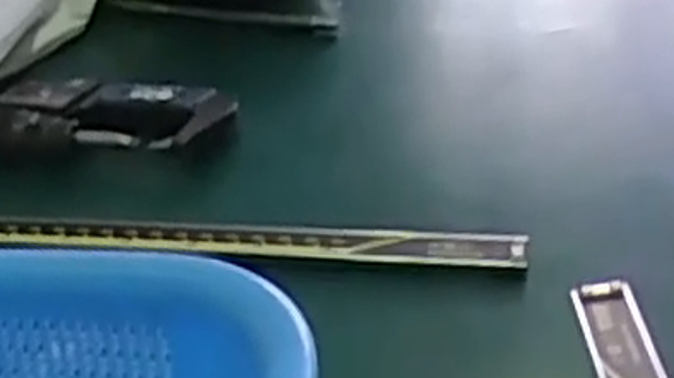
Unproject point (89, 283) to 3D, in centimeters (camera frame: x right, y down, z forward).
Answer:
(-6.6, 2.5, 31.5)

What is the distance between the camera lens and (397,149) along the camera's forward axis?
20.08 inches

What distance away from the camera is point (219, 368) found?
314 millimetres

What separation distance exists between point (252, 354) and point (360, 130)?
226 millimetres

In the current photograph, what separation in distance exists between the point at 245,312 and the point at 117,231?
0.149 metres

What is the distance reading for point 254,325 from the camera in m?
0.303

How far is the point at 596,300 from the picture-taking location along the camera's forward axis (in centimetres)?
34.4

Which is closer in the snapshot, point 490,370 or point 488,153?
point 490,370

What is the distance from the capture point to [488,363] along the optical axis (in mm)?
408

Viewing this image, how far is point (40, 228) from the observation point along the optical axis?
44.7cm

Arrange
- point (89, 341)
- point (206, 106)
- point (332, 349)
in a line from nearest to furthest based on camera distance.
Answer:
1. point (89, 341)
2. point (332, 349)
3. point (206, 106)

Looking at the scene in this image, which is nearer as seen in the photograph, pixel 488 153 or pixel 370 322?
pixel 370 322

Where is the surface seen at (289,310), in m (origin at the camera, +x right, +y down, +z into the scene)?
(-0.012, 0.030, 0.294)

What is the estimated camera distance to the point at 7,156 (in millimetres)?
500

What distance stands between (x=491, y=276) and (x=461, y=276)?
0.010 metres

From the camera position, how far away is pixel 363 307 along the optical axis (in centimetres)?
41.1

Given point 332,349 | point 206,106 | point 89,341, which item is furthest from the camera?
point 206,106

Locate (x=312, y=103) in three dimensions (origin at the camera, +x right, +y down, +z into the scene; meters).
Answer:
(-0.011, -0.039, 0.536)

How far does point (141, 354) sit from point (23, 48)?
30.5 cm

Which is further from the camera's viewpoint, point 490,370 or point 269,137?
point 269,137

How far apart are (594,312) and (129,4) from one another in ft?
1.174

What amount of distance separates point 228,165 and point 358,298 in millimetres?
114

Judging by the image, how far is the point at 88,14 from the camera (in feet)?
1.956
